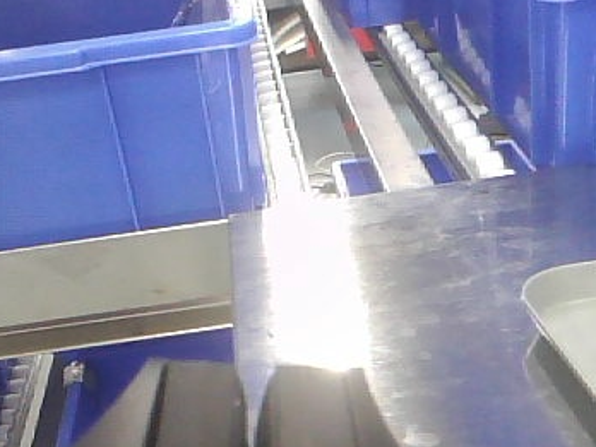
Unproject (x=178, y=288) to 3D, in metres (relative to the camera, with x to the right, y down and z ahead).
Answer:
(-0.091, 0.050, 0.640)

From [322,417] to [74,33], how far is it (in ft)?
3.169

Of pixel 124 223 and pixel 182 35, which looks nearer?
pixel 182 35

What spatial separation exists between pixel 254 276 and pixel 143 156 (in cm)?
14.8

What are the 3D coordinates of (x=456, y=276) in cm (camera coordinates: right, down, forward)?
(9.0, 3.0, 48.8)

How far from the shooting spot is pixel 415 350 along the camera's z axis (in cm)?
42.0

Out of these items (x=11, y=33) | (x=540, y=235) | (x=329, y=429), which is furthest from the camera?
(x=11, y=33)

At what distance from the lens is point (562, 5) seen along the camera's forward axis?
58.9 centimetres

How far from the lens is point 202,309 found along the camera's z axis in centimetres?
65.1

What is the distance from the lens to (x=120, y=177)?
0.609 meters

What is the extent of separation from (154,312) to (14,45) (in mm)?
500

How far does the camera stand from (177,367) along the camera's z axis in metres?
0.118

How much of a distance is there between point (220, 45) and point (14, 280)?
0.239m

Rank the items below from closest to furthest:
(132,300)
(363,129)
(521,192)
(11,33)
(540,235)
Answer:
(540,235), (521,192), (132,300), (363,129), (11,33)

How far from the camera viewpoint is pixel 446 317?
44.6 cm

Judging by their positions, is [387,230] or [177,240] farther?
[177,240]

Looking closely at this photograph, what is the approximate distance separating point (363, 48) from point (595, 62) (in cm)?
49.3

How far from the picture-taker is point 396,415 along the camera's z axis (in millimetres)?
376

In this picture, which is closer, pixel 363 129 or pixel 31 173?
pixel 31 173

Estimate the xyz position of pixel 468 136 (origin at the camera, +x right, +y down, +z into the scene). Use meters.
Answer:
(0.152, -0.078, 0.772)

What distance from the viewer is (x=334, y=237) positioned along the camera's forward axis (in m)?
0.552

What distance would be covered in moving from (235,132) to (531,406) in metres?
0.316

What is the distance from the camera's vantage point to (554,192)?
23.01 inches
